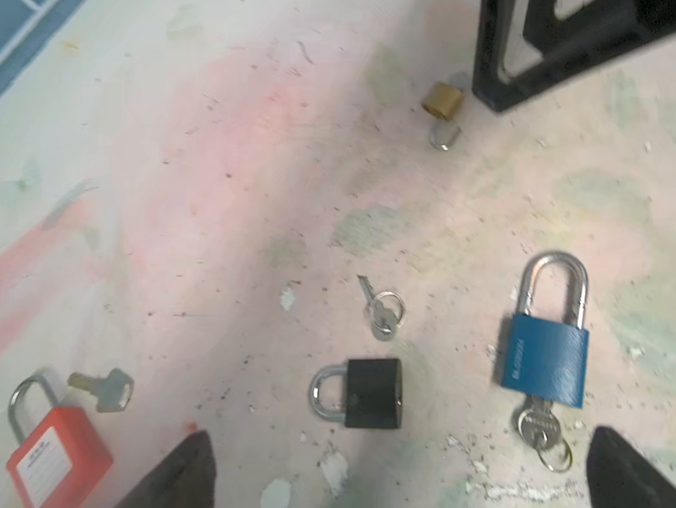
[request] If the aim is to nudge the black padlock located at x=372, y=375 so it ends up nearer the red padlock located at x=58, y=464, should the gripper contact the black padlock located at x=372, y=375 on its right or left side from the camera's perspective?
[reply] Right
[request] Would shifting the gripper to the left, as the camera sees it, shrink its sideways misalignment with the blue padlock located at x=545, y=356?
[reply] No
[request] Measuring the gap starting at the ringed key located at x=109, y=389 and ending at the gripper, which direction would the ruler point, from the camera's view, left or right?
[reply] Right
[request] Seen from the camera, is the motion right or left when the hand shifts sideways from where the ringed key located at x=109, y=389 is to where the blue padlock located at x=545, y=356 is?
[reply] Right
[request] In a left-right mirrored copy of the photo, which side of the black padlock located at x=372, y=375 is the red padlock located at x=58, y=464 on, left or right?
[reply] Right
